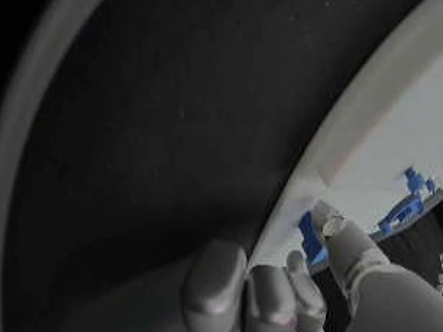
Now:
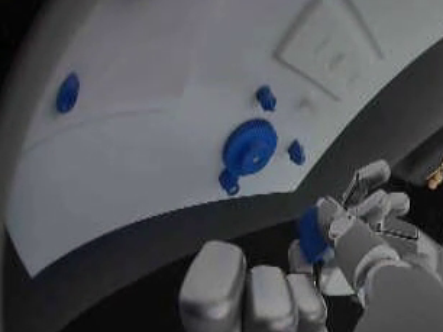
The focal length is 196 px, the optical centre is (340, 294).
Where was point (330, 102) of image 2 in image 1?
out of view
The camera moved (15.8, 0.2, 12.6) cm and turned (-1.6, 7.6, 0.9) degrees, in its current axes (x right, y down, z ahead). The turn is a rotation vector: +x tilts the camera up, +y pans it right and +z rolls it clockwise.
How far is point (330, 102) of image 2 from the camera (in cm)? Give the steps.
Match in image 1: out of view, so can't triangulate
Depth ~ 19.2 cm
